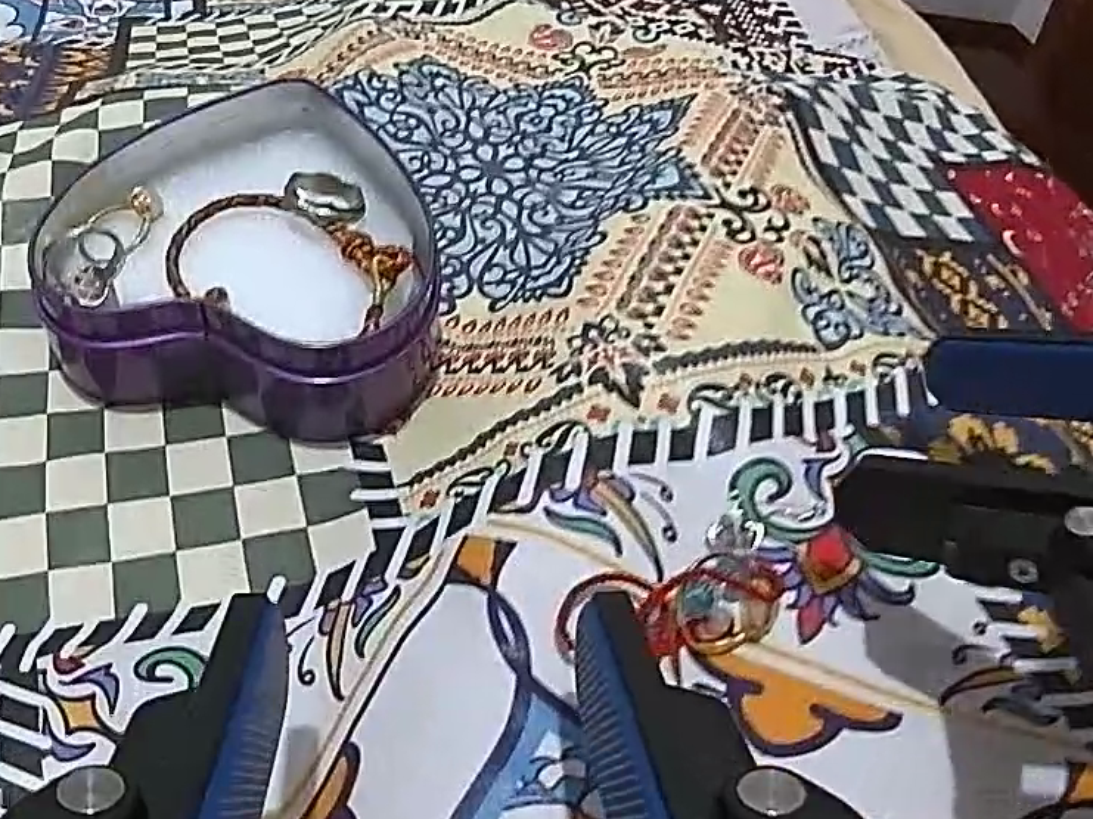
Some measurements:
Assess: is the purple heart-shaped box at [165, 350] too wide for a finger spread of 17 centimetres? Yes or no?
no
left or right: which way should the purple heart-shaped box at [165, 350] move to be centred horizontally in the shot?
right
